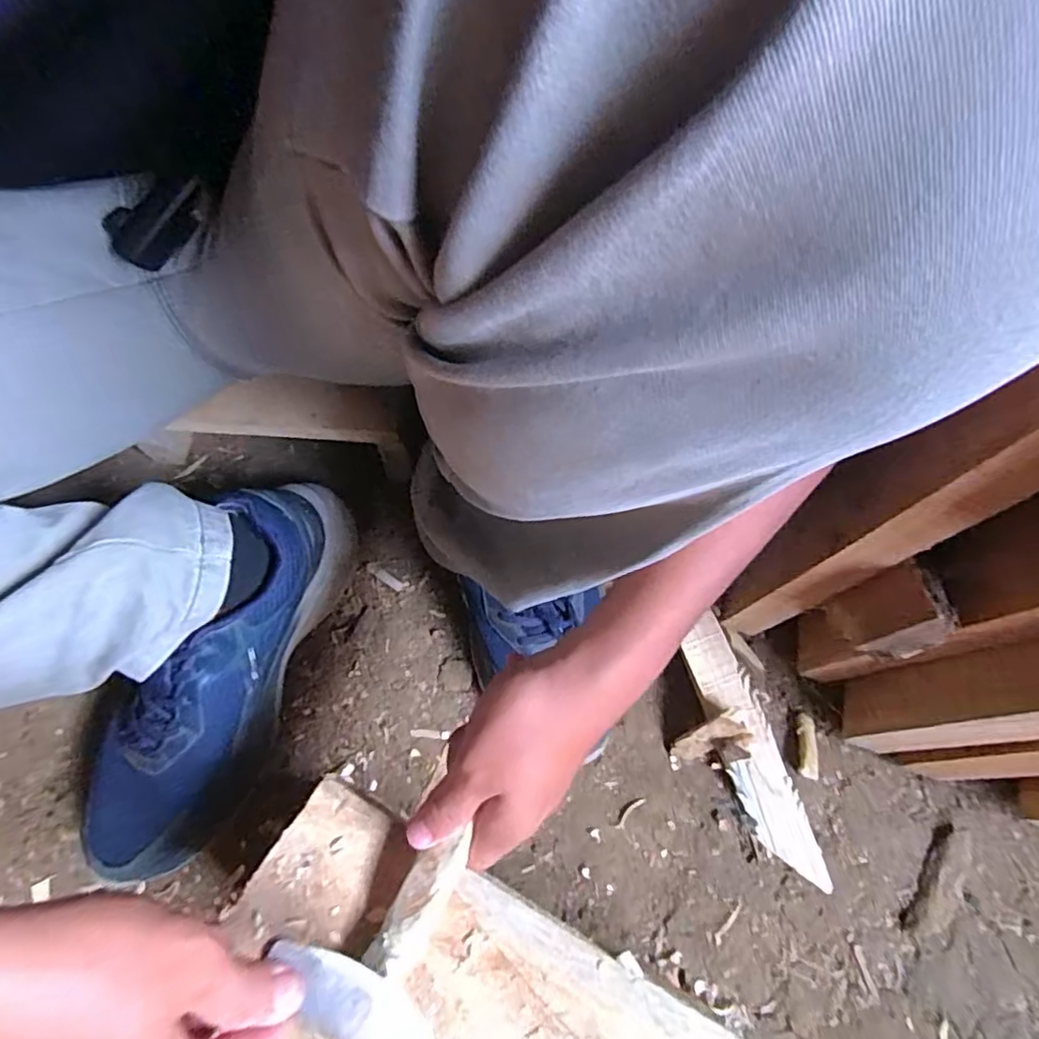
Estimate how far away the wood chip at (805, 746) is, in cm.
48.2
